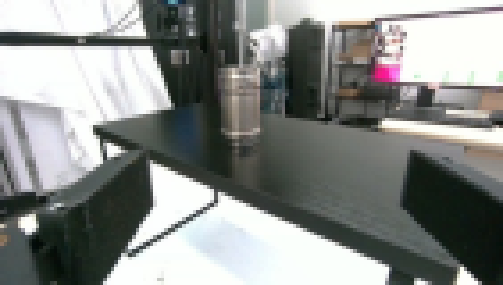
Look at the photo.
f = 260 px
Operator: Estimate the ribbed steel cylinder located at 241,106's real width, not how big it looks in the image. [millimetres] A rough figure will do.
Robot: about 38 millimetres
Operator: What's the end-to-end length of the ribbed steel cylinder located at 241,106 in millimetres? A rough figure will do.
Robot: about 81 millimetres
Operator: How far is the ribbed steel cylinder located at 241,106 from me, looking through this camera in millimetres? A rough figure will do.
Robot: about 251 millimetres
